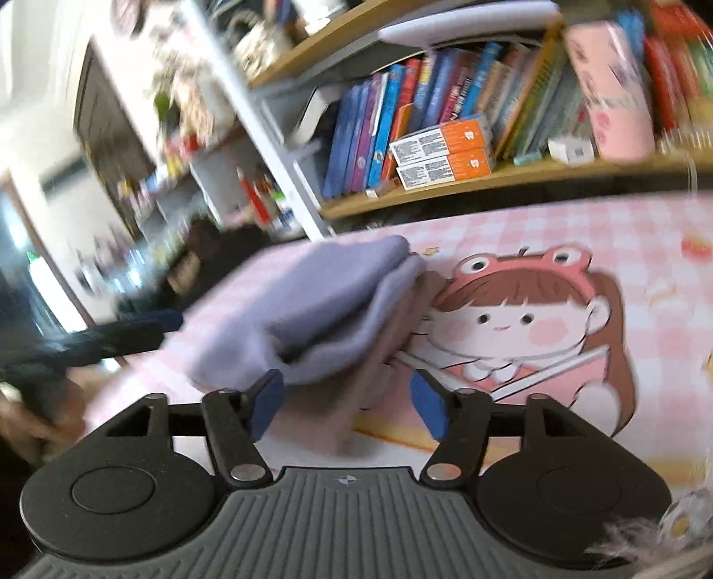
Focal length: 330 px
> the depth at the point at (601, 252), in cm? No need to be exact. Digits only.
23
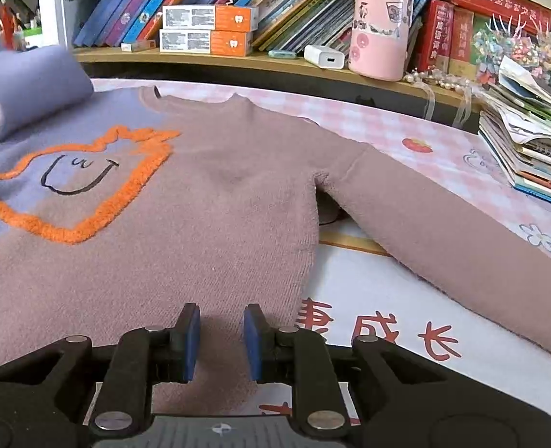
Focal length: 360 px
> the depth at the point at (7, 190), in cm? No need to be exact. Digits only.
22
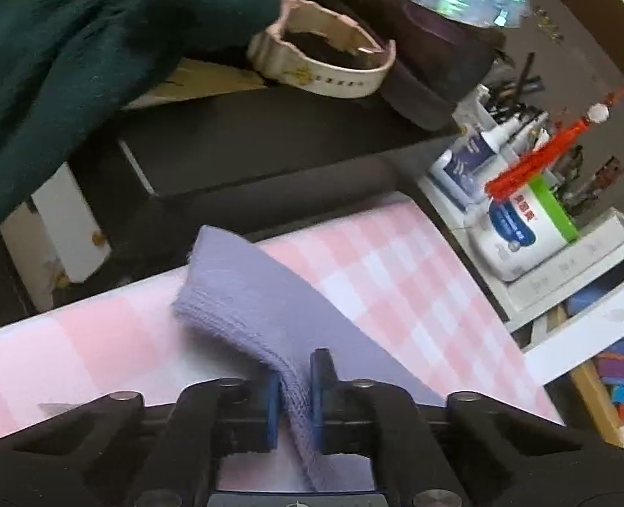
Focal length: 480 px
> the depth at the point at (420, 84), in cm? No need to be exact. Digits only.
30
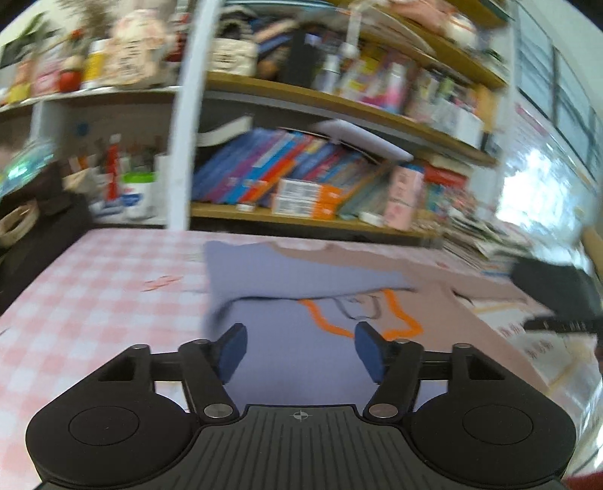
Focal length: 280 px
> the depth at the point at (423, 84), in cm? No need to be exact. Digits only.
61
